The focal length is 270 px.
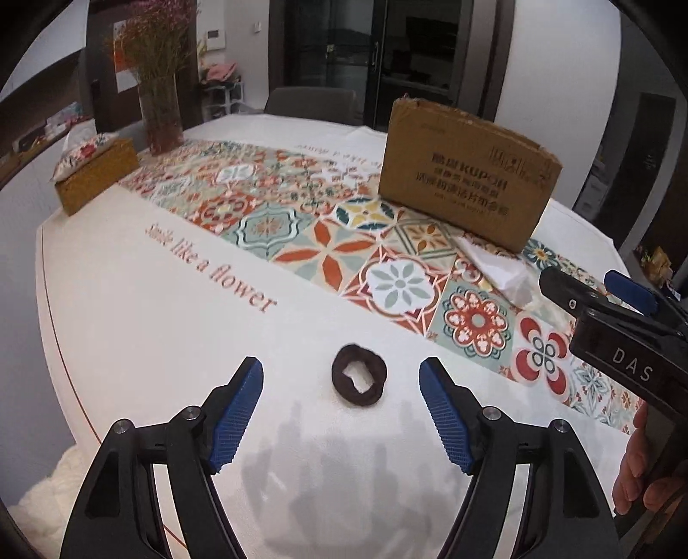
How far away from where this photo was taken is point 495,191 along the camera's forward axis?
27.8 cm

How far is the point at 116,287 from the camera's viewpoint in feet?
0.810

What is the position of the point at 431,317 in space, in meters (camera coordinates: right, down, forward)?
(0.087, 0.024, 0.244)

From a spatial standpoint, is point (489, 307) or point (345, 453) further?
point (489, 307)

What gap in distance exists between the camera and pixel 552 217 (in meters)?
0.436

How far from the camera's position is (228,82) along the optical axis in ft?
4.627

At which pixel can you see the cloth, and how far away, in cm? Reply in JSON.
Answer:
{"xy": [499, 271], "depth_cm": 27.5}

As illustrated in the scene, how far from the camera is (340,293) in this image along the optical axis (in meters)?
0.258

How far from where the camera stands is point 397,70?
2640mm

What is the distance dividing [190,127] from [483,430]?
243.9cm

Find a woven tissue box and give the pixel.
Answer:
[95, 172]

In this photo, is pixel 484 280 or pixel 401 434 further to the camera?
pixel 484 280

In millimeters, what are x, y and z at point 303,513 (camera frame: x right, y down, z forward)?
(-26, 151, 133)

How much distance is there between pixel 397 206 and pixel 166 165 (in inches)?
22.37

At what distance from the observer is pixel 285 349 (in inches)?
8.50

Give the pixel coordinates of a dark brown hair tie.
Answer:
(375, 373)

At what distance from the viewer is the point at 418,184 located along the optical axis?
0.332 metres

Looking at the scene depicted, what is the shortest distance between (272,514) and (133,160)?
0.816m

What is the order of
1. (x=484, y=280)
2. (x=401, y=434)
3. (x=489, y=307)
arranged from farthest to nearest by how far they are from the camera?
(x=484, y=280) > (x=489, y=307) > (x=401, y=434)

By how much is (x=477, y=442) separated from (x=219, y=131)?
0.937 meters
